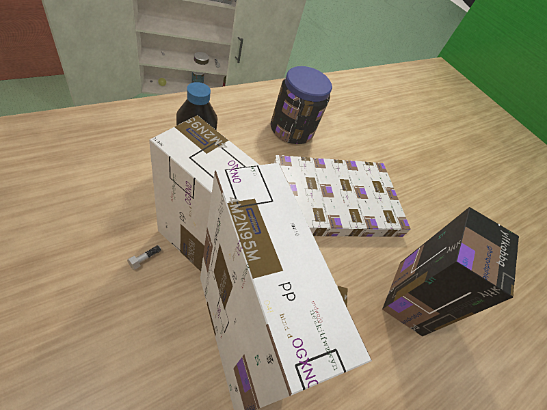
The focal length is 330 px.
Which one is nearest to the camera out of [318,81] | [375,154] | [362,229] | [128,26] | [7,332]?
[7,332]

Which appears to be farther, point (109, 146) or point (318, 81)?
point (318, 81)

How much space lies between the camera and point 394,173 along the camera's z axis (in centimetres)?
65.0

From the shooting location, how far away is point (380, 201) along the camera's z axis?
0.560 metres

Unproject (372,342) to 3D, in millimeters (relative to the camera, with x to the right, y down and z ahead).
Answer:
(134, 185, 440)

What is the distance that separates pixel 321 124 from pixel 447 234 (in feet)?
1.190

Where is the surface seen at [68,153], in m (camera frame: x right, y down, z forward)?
(-0.314, -0.079, 0.500)

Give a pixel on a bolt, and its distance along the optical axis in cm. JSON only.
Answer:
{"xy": [143, 257], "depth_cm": 42.1}

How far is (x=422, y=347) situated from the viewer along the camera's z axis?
45.2 cm

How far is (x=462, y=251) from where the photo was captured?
0.356 meters

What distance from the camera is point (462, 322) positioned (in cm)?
49.0

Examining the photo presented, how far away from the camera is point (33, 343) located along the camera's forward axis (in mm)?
352

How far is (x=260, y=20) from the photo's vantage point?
1.563 meters

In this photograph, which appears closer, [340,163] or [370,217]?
[370,217]

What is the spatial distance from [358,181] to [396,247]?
12.9 centimetres

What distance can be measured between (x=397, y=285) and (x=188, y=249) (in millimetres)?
299

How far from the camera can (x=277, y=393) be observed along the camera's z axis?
7.99 inches

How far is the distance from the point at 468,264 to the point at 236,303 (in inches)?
9.84

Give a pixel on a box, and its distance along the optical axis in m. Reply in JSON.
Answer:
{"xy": [271, 292], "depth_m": 0.213}
